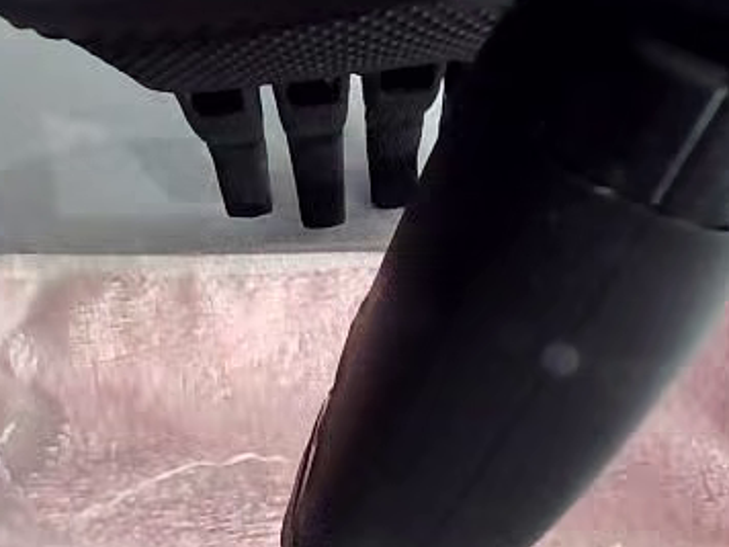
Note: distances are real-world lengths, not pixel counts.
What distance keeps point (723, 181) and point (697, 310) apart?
0.41 inches

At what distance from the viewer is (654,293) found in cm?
4.9

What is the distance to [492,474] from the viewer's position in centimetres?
6.0

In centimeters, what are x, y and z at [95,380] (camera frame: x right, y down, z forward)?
(-8.2, 3.3, 18.7)

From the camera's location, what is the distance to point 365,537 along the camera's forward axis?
67mm

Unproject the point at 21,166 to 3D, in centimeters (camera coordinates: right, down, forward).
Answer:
(-13.1, -4.0, 23.7)

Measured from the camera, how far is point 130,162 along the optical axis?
0.235 metres

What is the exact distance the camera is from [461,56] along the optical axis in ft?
0.253

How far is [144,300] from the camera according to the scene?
0.187 m

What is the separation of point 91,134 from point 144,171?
0.081 feet

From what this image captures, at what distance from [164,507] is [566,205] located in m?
0.172

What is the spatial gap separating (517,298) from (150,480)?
0.166 meters

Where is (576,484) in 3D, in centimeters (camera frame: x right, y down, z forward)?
(2.1, 2.1, 6.0)

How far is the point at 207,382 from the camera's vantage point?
184 millimetres

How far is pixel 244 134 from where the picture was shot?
142 mm

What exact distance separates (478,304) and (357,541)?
3.3 centimetres

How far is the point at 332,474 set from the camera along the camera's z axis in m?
0.068
